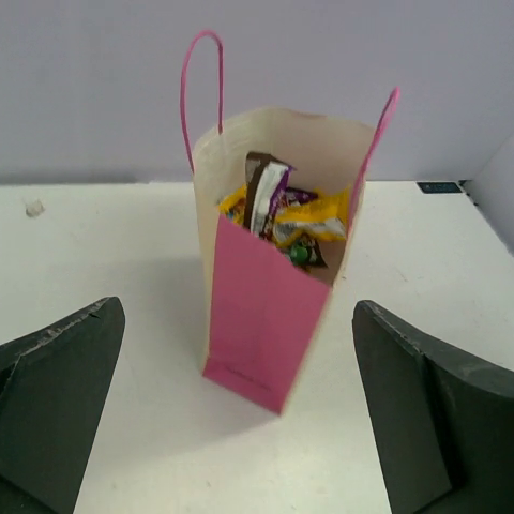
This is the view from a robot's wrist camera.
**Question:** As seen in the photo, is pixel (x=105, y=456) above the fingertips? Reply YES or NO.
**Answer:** NO.

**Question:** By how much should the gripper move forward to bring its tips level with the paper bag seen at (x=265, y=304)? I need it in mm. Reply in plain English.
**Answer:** 109 mm or so.

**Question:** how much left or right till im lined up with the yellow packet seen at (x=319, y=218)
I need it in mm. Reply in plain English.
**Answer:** That's 71 mm right.

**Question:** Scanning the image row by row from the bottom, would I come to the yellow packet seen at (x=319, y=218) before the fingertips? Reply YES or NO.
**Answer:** NO.

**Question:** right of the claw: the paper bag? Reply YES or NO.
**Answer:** YES.

